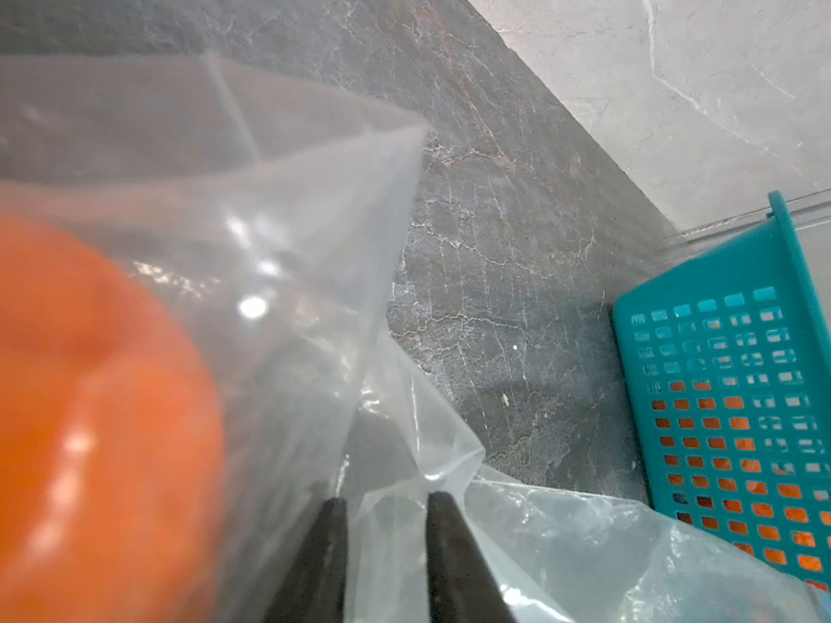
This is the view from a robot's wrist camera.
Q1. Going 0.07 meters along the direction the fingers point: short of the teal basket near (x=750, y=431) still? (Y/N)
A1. Y

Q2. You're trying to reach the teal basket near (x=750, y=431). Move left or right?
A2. right

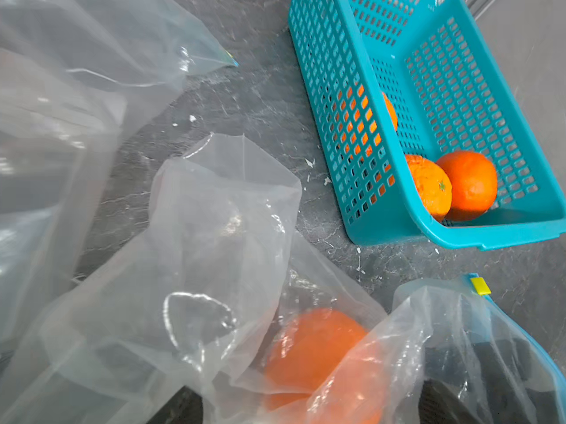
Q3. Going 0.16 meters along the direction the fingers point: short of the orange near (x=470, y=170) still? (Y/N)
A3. Y

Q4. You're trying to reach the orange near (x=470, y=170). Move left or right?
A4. right

